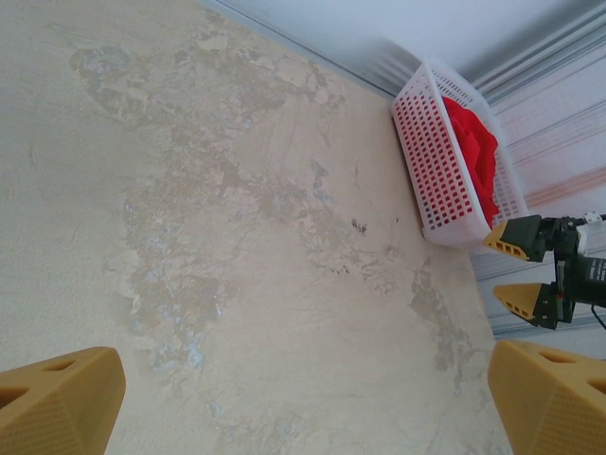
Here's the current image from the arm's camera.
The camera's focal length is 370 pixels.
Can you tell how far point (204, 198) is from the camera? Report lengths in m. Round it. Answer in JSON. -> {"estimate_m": 0.35}
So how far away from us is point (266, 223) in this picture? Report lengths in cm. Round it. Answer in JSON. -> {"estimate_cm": 39}
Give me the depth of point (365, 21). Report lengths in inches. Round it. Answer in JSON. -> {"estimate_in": 25}
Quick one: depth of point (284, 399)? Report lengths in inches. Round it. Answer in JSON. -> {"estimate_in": 13}
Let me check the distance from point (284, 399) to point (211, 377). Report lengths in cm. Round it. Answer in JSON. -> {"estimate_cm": 8}
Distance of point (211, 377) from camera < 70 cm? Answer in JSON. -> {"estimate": true}
